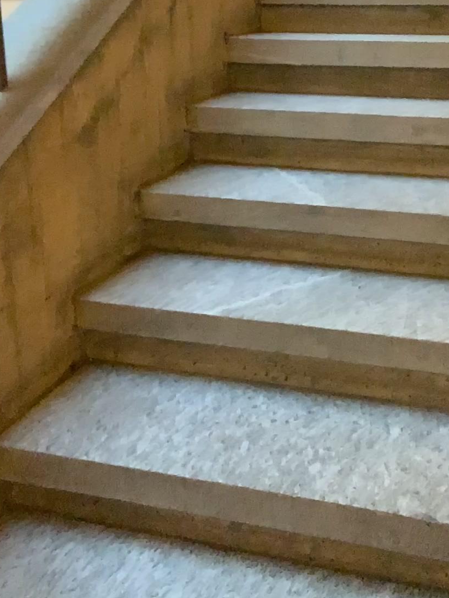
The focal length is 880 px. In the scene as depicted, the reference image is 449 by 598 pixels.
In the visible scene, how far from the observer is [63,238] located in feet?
5.68

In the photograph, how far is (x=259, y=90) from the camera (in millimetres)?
2417

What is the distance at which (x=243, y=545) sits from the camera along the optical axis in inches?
57.4

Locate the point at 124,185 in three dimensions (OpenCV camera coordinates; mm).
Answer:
(-225, -256, 1963)

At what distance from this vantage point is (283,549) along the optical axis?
1.44 meters

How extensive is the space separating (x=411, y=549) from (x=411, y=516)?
0.07 meters

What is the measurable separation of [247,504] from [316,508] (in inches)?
4.4

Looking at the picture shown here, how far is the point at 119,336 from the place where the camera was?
1.78 meters

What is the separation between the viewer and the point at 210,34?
240 cm

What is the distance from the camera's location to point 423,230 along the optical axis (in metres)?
1.83

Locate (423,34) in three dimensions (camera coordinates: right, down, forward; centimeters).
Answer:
(58, -77, 248)

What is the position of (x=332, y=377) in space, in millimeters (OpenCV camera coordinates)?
(204, 147, 1652)

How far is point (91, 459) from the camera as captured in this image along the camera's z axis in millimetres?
1485

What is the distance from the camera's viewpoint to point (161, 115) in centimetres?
212

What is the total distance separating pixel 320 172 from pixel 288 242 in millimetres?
262
